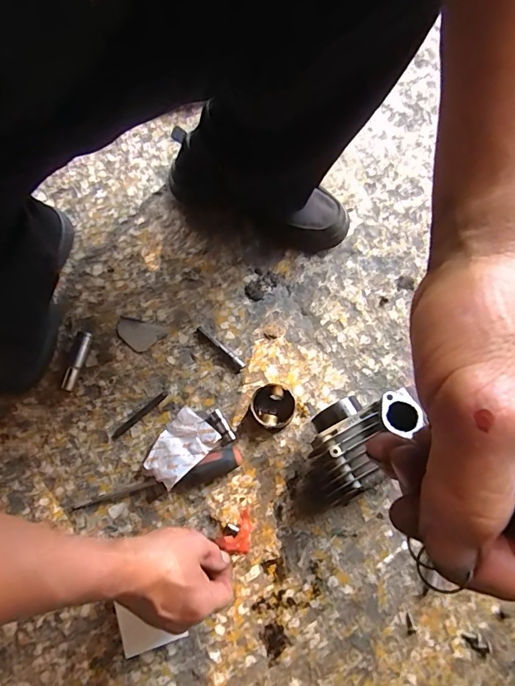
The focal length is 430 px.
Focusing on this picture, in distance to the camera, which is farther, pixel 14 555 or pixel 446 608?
pixel 446 608

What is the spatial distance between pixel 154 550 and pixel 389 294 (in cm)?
42.4

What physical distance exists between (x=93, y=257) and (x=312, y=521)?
1.477 ft

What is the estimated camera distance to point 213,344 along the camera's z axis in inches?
21.84

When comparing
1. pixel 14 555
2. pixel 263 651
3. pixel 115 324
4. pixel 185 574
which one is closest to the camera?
pixel 14 555

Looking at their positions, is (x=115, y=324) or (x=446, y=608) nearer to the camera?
(x=446, y=608)

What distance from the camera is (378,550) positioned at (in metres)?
0.484

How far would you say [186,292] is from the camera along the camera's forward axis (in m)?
0.580

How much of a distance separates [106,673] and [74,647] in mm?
42

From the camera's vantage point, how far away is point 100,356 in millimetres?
550

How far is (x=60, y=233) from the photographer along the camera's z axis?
0.561m

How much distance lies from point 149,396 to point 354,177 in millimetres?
434

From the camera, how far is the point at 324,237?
1.921ft

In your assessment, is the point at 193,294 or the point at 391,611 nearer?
the point at 391,611

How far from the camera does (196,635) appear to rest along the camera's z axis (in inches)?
17.89

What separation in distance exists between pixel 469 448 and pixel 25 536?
12.19 inches

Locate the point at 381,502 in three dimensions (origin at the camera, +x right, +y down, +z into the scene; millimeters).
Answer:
(145, 186, 498)

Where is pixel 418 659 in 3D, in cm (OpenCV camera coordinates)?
(16.9, 33.3, 44.9)

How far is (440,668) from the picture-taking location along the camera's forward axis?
0.447 meters

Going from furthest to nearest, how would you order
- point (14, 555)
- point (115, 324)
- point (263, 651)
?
1. point (115, 324)
2. point (263, 651)
3. point (14, 555)

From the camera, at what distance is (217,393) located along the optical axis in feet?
1.765

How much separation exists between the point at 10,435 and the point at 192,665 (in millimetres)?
329

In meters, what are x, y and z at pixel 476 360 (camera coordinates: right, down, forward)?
(0.063, 0.005, 0.123)
